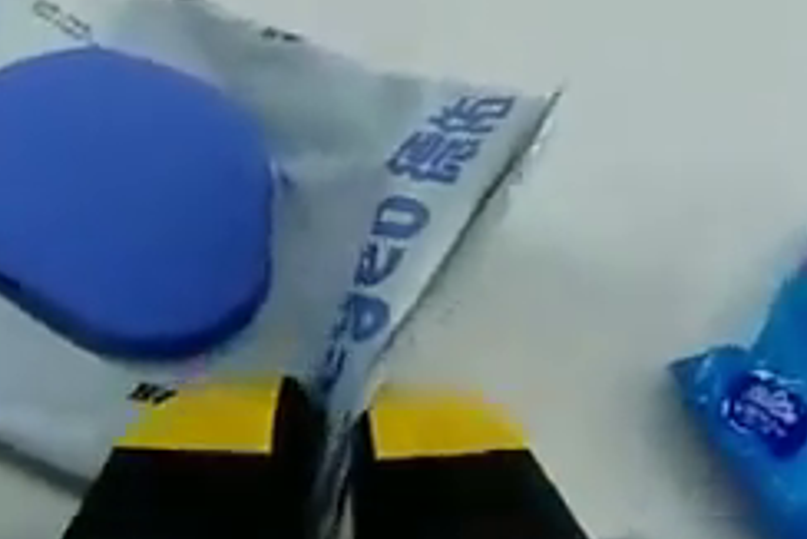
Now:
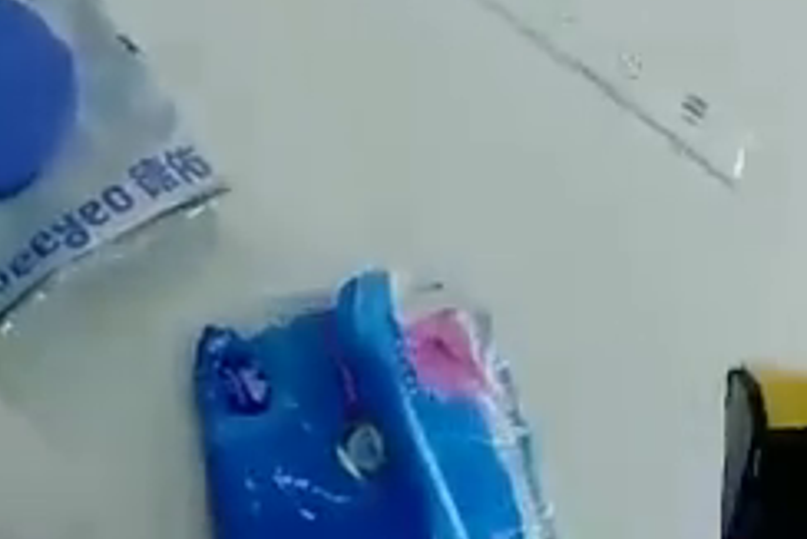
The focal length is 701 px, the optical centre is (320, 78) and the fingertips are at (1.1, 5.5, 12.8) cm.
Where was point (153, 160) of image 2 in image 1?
[418, 137]
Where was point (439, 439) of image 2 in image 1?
out of view
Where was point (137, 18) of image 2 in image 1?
[265, 12]
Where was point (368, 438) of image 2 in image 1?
out of view
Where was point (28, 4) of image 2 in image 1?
[109, 48]
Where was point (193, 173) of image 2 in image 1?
[489, 118]
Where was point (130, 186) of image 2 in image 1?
[408, 187]
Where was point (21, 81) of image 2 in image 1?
[162, 147]
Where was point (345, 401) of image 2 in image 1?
out of view
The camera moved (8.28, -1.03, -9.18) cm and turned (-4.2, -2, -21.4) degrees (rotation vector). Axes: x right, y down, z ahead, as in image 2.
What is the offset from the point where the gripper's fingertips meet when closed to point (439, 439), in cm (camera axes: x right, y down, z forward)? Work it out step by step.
In image 1: out of view, so can't triangulate
Estimated depth ≈ 17.0 cm
Right of the camera ≈ 3.2 cm
Down from the camera ≈ 9.8 cm
From the fingertips = (right, down, depth) − fingertips = (3.2, 9.8, 17.0) − (1.1, 5.5, 12.8) = (2.1, 4.3, 4.2) cm
Between the fingers? no
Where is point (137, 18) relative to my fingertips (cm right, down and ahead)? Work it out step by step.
In image 1: (265, 12)
Lens distortion: small
Without the rotation = (265, 12) rotated by (4.2, 2, 21.4) degrees = (326, -50)
Parallax in x = 326 − 137 = 189 px
Pixels from centre = 326 − 320 = 6 px
Depth = (focal length × move right − pixels from centre × move ahead) ÷ parallax = (701 × 8.28 − 6 × (-9.18)) ÷ 189 = (5804.28 − (-55.08)) ÷ 189 = 5859.36 ÷ 189 = 31.0 cm
Right of the camera ≈ -8.3 cm
Down from the camera ≈ -2.8 cm
From the fingertips = (right, down, depth) − fingertips = (-8.3, -2.8, 31.0) − (1.1, 5.5, 12.8) = (-9.4, -8.3, 18.2) cm
Between the fingers? no
